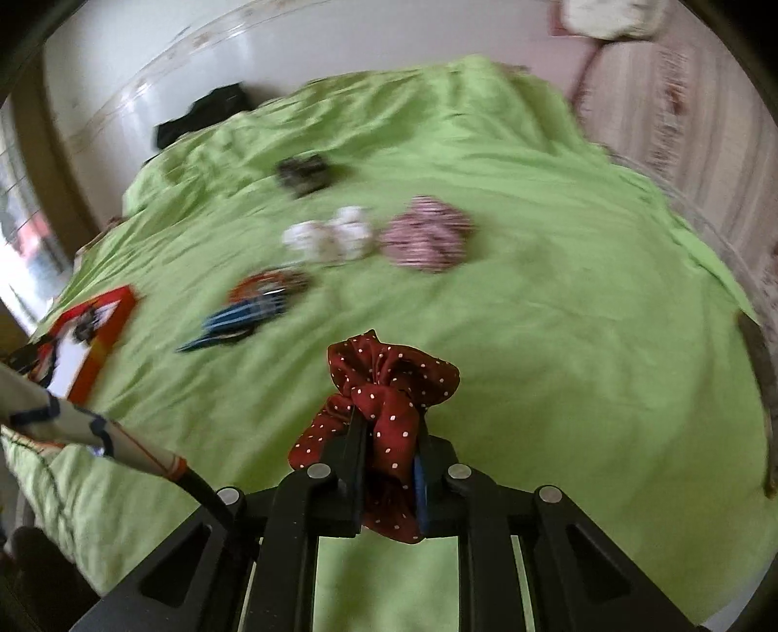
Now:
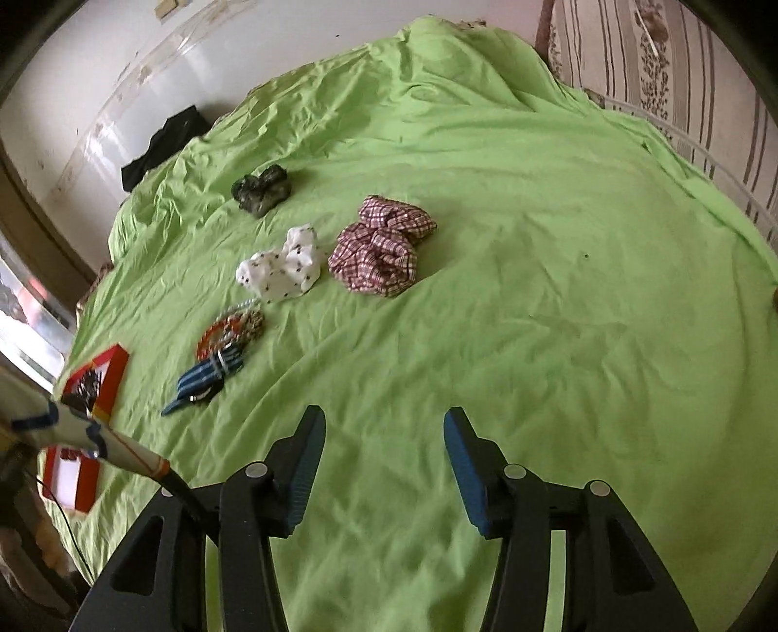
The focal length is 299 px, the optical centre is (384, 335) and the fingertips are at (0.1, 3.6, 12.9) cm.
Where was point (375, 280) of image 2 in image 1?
[426, 256]
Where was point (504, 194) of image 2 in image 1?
[526, 216]
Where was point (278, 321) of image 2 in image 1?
[323, 281]
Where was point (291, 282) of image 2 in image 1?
[338, 251]
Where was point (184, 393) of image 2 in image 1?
[211, 331]
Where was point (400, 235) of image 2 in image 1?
[449, 228]
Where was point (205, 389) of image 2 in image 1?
[237, 329]
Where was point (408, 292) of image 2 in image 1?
[448, 272]
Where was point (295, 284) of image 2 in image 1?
[341, 254]
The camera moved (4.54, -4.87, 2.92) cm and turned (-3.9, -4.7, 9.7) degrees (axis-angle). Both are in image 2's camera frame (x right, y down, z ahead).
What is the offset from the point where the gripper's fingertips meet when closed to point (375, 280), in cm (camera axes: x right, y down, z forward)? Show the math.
Match in image 1: (426, 256)
Lens distortion: small
Corrected for the turn = (426, 256) rotated by (3.9, 4.7, -9.7) degrees = (436, 224)
Shift in x = 436 - 375 = 61 px
Pixels from centre = 436 - 384 = 52 px
Depth = (focal length * move right - pixels from centre * move ahead) / shift = (299 * 4.54 - 52 * 2.92) / 61 = (1357.46 - 151.84) / 61 = 1205.62 / 61 = 19.8 cm
Right of the camera = (x - centre x) * depth / focal length = (375 - 384) * 19.8 / 299 = -0.6 cm
Down from the camera = (y - centre y) * depth / focal length = (280 - 335) * 19.8 / 299 = -3.6 cm
From the fingertips = (right, down, depth) - fingertips = (-0.6, -3.6, 19.8) - (0.1, 3.6, 12.9) = (-0.7, -7.2, 6.9) cm
If I closed now, would that point be between the fingertips? no
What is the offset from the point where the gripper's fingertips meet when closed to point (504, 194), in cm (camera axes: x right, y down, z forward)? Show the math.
Match in image 1: (526, 216)
Lens distortion: too large to triangulate
Depth: about 23.0 cm
Right of the camera: about 10.8 cm
Down from the camera: about -12.6 cm
From the fingertips = (right, down, depth) - fingertips = (10.8, -12.6, 23.0) - (0.1, 3.6, 12.9) = (10.7, -16.2, 10.1) cm
If I closed now, would that point be between the fingertips? no
